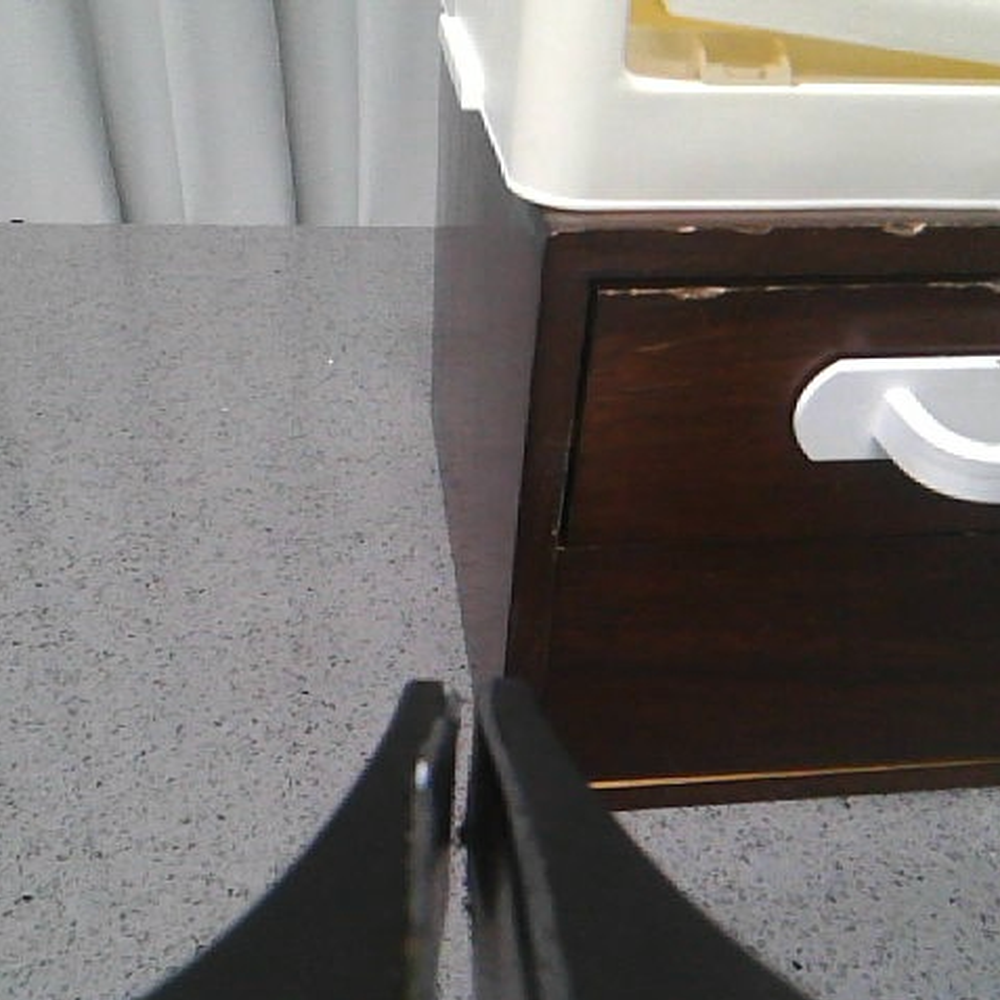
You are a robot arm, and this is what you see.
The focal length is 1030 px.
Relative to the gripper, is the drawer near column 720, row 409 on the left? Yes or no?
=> no
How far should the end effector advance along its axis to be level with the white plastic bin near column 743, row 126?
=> 5.7 in.
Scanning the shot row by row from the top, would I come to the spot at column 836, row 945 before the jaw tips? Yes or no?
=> No.
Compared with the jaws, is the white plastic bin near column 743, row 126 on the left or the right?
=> Going by the photo, right.
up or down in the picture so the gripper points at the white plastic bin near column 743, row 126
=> Shift up.
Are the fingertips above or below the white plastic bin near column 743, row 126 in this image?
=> The fingertips appear below the white plastic bin near column 743, row 126 in the image.
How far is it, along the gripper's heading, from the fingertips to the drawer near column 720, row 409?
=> Estimated 6.1 in.
